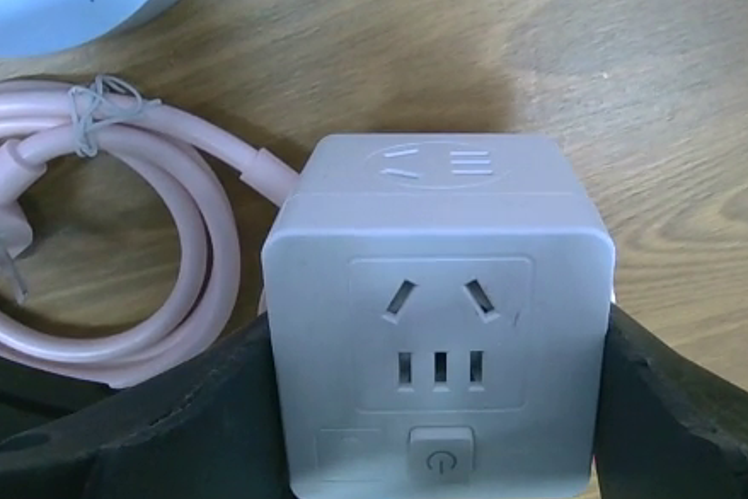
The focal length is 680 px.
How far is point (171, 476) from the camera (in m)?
0.08
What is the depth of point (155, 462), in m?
0.08
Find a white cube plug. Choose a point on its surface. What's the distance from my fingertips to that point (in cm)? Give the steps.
Where the fingertips would meet: pixel (443, 316), depth ≈ 14.9 cm
White cube plug: pixel (438, 266), depth ≈ 11.3 cm
Ahead = object depth - fingertip depth = 11.3 - 14.9 = -3.6 cm
Right of the fingertips ≈ 0.1 cm
Down from the fingertips ≈ -1.3 cm
Straight-line distance = sqrt(ahead^2 + right^2 + down^2) = sqrt((-3.6)^2 + 0.1^2 + (-1.3)^2) = 3.8 cm
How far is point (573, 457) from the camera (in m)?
0.13
